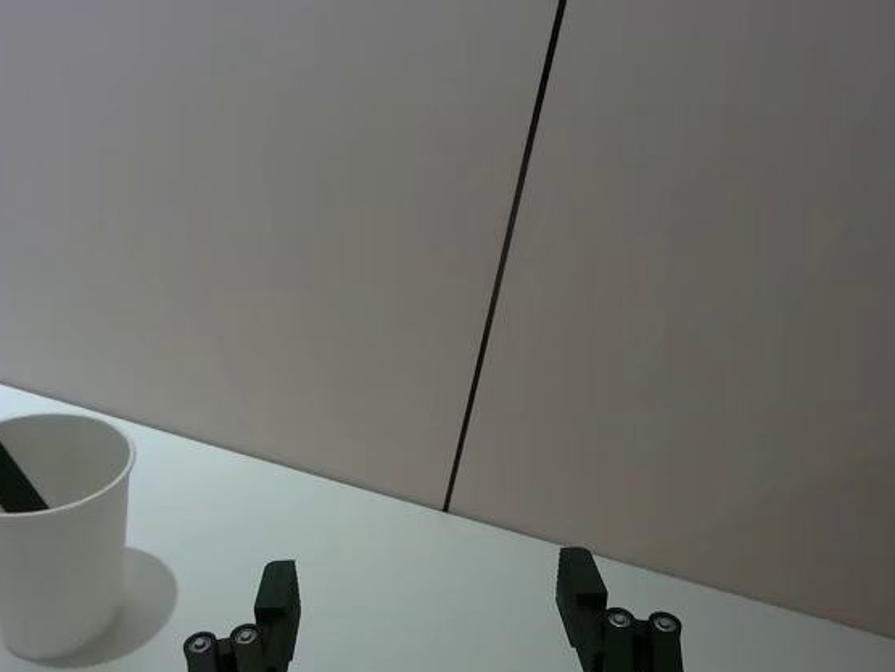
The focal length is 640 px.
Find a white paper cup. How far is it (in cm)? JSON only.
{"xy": [47, 564], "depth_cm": 30.0}
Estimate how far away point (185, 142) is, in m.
0.430
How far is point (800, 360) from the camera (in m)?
0.397
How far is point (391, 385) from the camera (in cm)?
47.6
